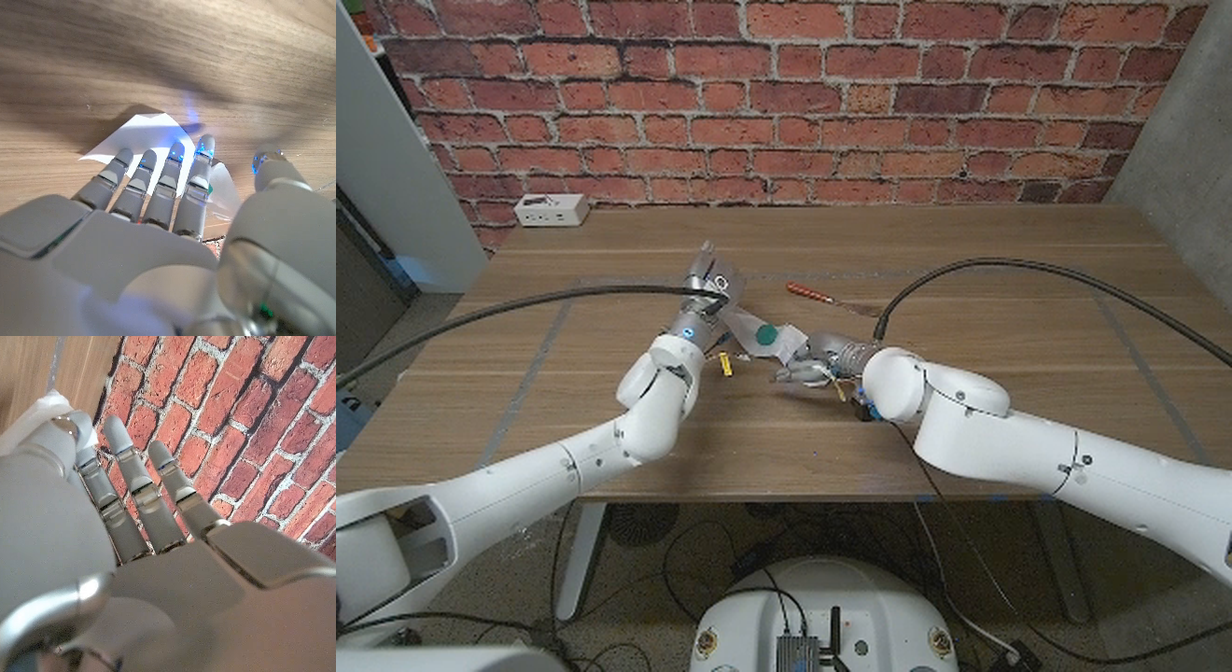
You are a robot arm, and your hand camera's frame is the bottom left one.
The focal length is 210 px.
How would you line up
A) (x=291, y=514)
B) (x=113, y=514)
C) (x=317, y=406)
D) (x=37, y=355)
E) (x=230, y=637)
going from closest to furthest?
(x=230, y=637) < (x=113, y=514) < (x=37, y=355) < (x=317, y=406) < (x=291, y=514)

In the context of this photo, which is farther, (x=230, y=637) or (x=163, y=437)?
(x=163, y=437)

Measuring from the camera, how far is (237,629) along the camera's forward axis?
5.4cm

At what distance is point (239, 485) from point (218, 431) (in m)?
0.137

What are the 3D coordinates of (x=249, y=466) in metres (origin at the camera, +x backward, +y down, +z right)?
(-0.563, -0.083, 0.185)

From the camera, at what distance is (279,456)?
0.568m

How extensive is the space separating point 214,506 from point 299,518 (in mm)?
227

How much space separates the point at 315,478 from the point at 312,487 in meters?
0.023

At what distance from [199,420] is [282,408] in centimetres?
17.5

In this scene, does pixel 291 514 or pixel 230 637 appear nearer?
pixel 230 637

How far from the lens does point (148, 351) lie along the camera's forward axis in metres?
0.444

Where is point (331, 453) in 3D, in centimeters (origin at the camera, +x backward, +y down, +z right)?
(-58.6, -10.6, 36.1)

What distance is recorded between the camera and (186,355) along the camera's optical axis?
46.2 cm

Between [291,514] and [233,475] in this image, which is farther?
[291,514]

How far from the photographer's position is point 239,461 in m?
0.555

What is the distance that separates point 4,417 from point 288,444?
1.893 feet

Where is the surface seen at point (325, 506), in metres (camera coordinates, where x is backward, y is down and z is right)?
(-0.639, 0.007, 0.383)

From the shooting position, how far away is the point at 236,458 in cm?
55.2

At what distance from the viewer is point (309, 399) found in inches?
21.15

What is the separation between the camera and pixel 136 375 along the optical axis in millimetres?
453

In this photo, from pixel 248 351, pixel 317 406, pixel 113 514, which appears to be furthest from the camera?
pixel 317 406

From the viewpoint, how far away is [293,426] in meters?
0.552

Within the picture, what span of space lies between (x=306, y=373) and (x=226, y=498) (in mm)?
275
